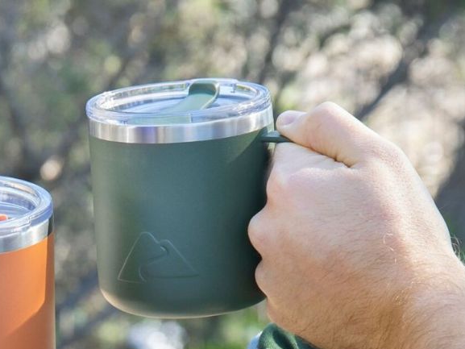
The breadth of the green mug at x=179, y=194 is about 0.085 m.
